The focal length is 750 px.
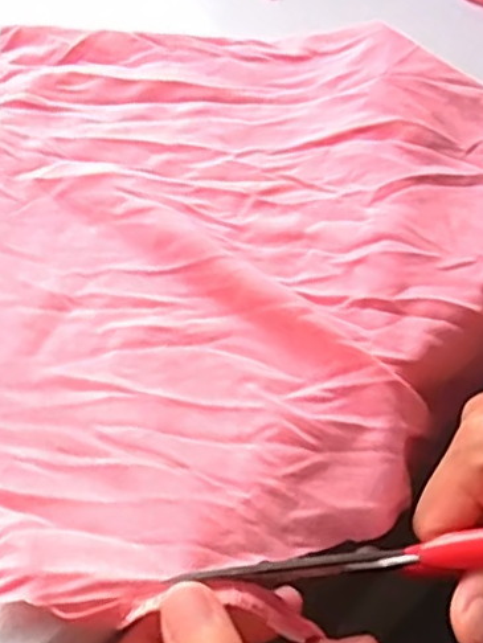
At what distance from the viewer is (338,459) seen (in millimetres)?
289

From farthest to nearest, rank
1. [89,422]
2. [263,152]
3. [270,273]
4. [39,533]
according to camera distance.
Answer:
[263,152] > [270,273] > [89,422] > [39,533]

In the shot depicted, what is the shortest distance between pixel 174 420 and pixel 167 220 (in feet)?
0.321

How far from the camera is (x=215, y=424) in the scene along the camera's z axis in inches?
11.44

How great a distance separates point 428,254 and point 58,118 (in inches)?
8.07

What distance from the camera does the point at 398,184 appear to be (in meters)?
0.362

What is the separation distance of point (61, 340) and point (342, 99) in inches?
7.96

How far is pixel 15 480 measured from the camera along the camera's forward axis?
27.8 cm

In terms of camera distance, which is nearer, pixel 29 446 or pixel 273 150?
pixel 29 446

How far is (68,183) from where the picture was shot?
36.8 centimetres

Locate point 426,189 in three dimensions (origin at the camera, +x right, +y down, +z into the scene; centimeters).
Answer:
(9.3, -6.6, 36.7)

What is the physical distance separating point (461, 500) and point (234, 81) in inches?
10.59

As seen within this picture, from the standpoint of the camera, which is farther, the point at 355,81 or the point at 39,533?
the point at 355,81

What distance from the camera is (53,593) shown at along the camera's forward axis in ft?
0.805

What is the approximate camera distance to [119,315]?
32.3 cm

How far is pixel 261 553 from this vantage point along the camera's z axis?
0.874ft

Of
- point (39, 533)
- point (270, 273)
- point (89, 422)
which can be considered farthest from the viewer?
point (270, 273)

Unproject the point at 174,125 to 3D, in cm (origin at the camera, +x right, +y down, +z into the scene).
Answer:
(-3.6, -10.6, 40.1)

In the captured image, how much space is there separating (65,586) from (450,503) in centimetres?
13.4

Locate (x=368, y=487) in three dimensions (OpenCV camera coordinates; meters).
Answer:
(0.048, 0.062, 0.287)

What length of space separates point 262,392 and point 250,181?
123 millimetres

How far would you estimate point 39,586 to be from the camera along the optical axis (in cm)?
24.6

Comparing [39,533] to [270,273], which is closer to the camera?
[39,533]
